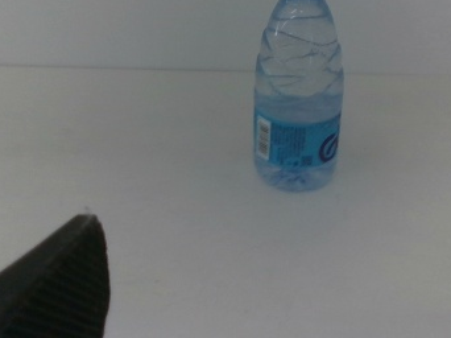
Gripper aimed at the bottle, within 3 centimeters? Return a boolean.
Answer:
false
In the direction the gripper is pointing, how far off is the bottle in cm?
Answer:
29.0 centimeters
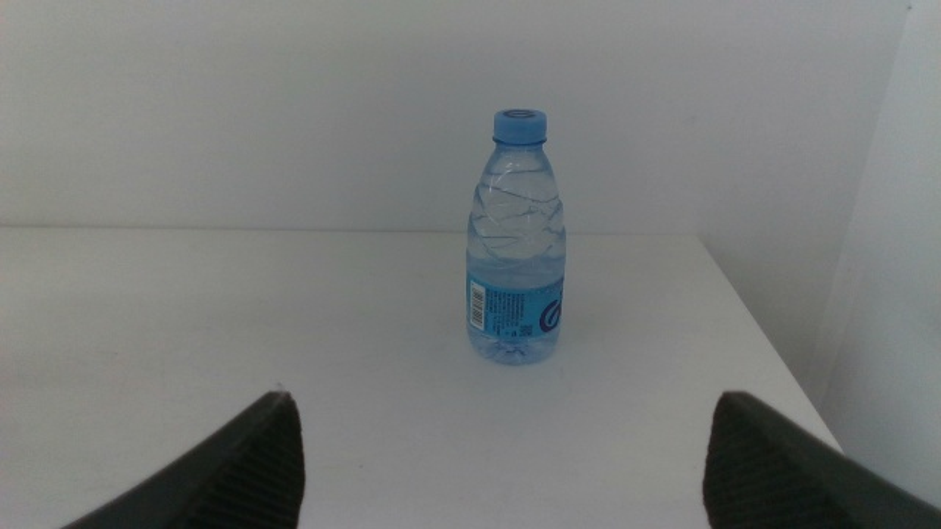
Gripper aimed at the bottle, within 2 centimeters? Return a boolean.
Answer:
false
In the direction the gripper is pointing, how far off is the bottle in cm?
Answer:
29.0 centimeters
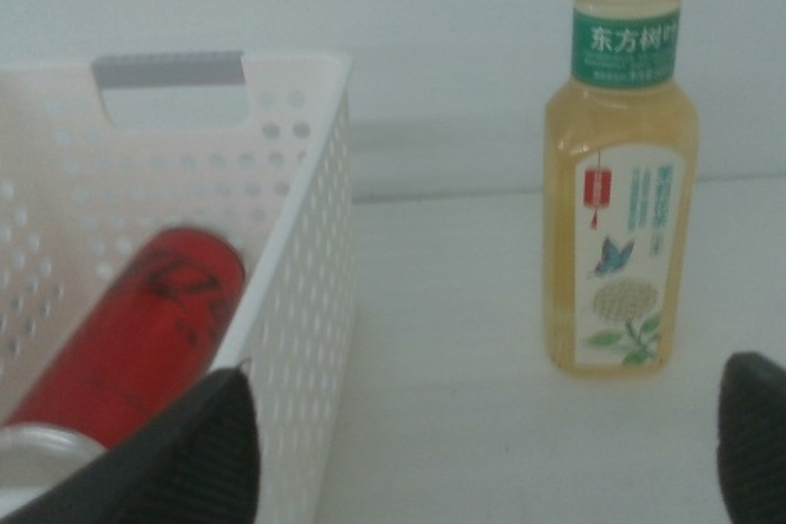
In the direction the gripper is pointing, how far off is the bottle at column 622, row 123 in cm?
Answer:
18.5 centimeters
